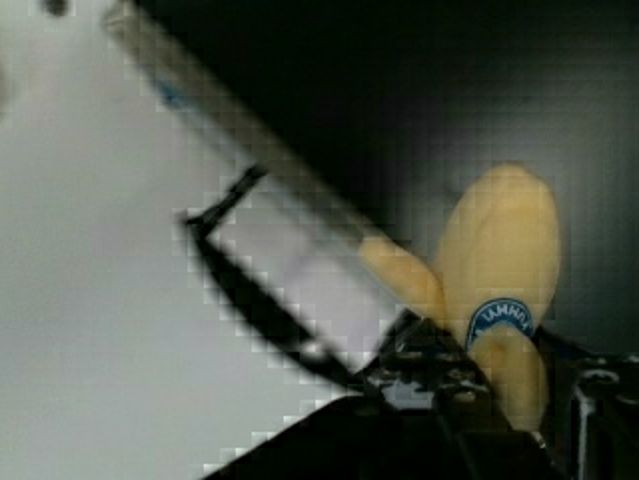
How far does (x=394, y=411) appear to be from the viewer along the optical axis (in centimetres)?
11.0

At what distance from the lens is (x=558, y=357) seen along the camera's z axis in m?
0.14

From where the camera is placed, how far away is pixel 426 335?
0.15 m

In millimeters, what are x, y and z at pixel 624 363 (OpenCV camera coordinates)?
(66, 27, 130)

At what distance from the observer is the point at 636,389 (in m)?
0.12

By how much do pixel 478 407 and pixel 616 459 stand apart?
3.2 centimetres

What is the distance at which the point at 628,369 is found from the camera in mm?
126

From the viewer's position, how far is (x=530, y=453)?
0.281 ft

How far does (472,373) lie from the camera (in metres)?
0.13

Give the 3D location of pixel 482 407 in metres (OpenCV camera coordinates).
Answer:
(0.030, 0.030, 0.111)

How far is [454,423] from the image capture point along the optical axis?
0.10 m

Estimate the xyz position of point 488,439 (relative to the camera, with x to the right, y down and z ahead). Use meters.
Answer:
(0.025, 0.029, 0.089)

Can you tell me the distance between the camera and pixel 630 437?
0.366ft
